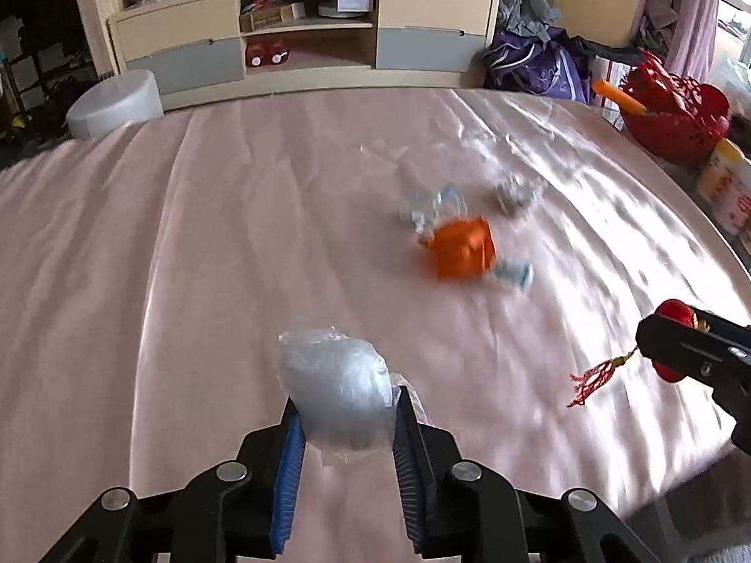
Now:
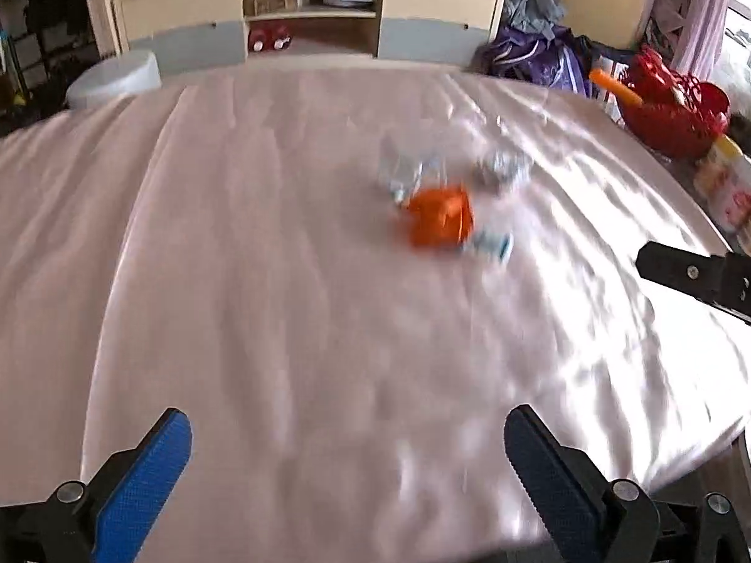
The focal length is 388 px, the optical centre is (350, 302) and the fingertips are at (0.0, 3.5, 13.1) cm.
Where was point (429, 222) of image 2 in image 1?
[452, 254]
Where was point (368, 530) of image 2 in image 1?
[413, 555]
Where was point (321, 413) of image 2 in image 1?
[362, 450]
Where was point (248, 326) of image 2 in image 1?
[284, 367]
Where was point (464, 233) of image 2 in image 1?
[487, 264]
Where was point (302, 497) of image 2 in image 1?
[350, 530]
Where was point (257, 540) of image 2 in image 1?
out of view
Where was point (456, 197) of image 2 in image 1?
[477, 228]
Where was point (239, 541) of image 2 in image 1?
out of view
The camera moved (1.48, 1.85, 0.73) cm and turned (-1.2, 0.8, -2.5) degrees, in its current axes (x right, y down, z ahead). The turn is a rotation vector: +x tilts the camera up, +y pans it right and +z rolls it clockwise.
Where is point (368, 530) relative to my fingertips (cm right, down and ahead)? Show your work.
Match in image 1: (413, 555)
Lens distortion: too large to triangulate
Depth by eye ≈ 15.3 cm
Right of the camera ≈ 0.8 cm
Down from the camera ≈ 10.3 cm
Offset = (right, down, depth) − fingertips = (0.8, 10.3, 15.3) − (0.0, 3.5, 13.1) = (0.8, 6.8, 2.2) cm
Between the fingers? no
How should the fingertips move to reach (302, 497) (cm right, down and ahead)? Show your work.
Match in image 1: (350, 530)
Lens distortion: too large to triangulate
Depth by eye ≈ 16.1 cm
Right of the camera ≈ -2.2 cm
Down from the camera ≈ 9.0 cm
Offset = (right, down, depth) − fingertips = (-2.2, 9.0, 16.1) − (0.0, 3.5, 13.1) = (-2.2, 5.5, 3.0) cm
Between the fingers? no
